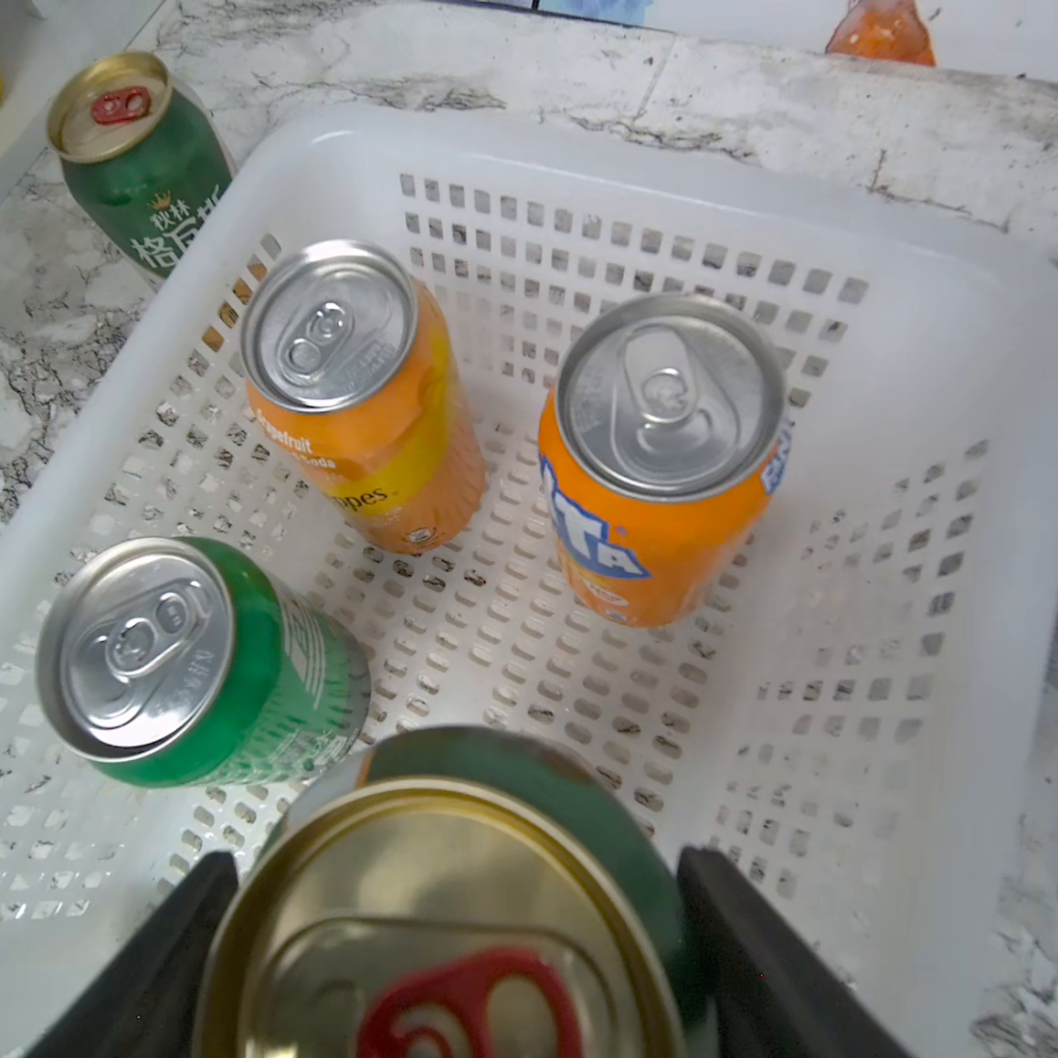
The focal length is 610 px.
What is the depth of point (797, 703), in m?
0.202
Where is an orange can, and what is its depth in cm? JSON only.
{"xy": [663, 431], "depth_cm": 14.7}
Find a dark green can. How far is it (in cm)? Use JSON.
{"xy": [133, 139], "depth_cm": 22.9}
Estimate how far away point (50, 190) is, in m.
0.407
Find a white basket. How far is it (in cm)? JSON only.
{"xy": [809, 728], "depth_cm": 18.9}
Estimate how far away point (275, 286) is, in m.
0.181
